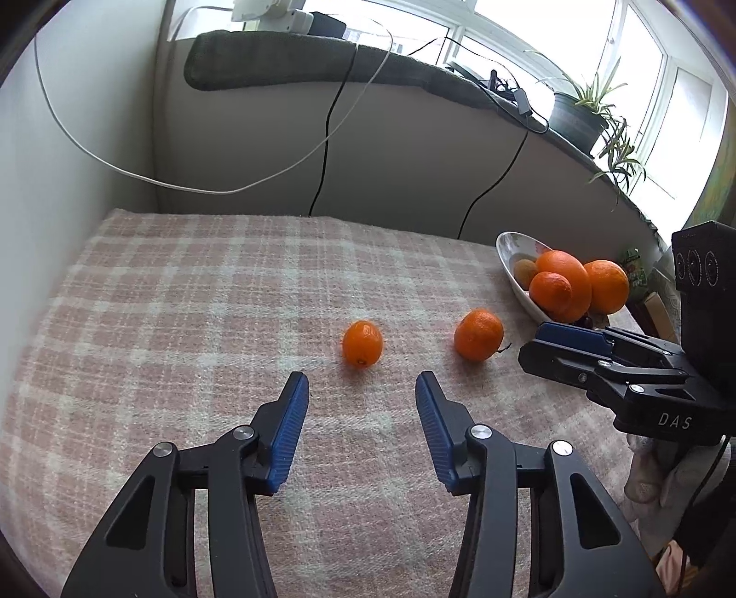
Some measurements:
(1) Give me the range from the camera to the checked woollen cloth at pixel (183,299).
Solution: It's 16.6 cm away.
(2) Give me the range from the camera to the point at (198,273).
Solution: It's 18.5 cm away.
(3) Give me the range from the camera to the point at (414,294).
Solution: It's 23.0 cm away.
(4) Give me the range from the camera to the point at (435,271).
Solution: It's 26.2 cm away.
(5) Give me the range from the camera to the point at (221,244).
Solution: It's 21.2 cm away.
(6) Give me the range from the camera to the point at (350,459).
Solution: It's 13.0 cm away.
